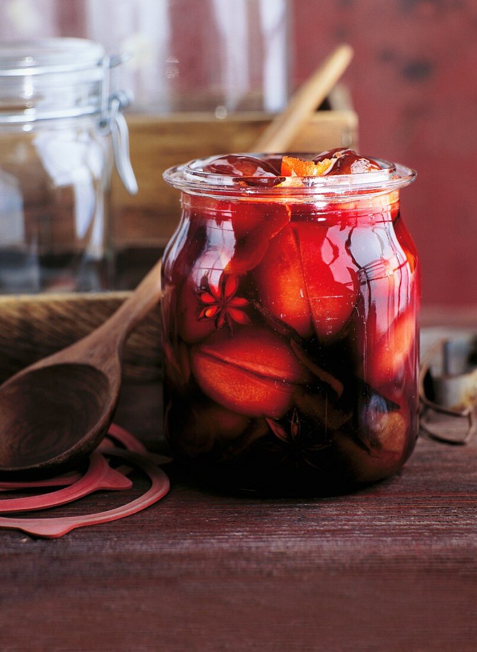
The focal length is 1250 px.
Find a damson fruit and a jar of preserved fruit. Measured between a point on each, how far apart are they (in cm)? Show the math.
Damson fruit: at (248, 371), depth ≈ 49.9 cm
Jar of preserved fruit: at (292, 321), depth ≈ 49.3 cm
Gap across the image ≈ 2.6 cm
Depth gap = 49.9 - 49.3 = 0.6 cm
Straight-line distance = sqrt(gap across the image^2 + depth gap^2) = sqrt(2.6^2 + 0.6^2) = 2.7 cm
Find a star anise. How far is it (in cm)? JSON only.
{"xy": [295, 442], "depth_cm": 50.4}
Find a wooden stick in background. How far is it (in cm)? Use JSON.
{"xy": [305, 102], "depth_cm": 70.4}
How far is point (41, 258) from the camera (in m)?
0.707
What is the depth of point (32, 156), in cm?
67.9
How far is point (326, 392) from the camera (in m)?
0.502
